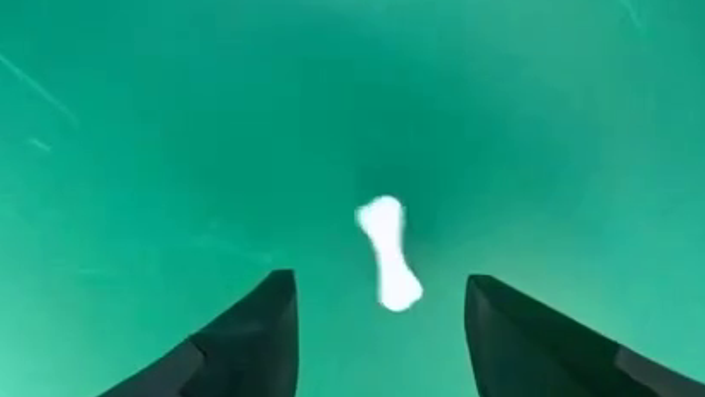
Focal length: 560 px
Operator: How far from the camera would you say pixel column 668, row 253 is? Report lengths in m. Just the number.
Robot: 0.129
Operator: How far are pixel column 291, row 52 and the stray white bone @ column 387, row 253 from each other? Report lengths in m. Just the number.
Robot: 0.048
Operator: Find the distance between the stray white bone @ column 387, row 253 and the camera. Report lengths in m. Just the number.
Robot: 0.125
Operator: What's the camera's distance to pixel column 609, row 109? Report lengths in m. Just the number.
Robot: 0.120
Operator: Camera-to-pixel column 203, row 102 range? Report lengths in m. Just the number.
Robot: 0.114
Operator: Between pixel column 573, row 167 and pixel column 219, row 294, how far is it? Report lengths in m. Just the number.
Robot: 0.083
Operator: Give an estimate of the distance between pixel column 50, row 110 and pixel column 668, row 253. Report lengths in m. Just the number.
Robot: 0.138
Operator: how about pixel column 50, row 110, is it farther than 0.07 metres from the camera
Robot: Yes
